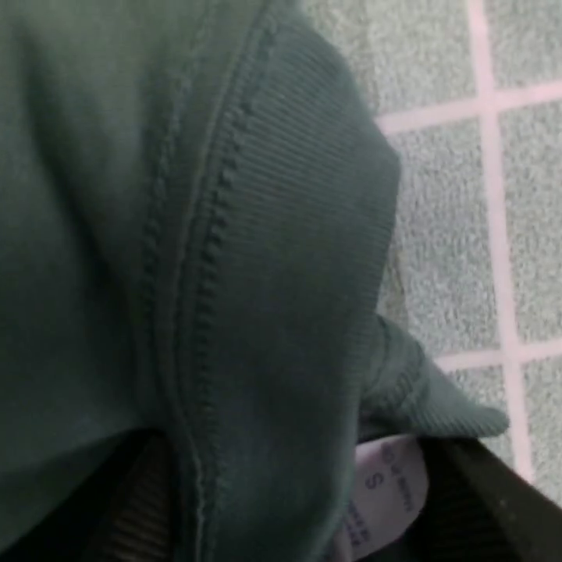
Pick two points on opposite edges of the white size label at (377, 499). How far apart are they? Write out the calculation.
Actual size ≈ 1.1 cm
Opposite edges: (353, 494), (421, 510)
Size in pixels = sqrt((421 - 353)^2 + (510 - 494)^2) = 70 px
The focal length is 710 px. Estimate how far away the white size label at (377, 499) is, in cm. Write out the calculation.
Distance from the camera = focal length * actual size / size in pixels = 710 * 1.1 / 70 = 11.2 cm
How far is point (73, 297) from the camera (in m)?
0.13
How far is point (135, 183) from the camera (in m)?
0.12
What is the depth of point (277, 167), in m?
0.11
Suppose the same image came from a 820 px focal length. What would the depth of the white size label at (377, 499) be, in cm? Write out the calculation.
Distance from the camera = focal length * actual size / size in pixels = 820 * 1.1 / 70 = 12.9 cm
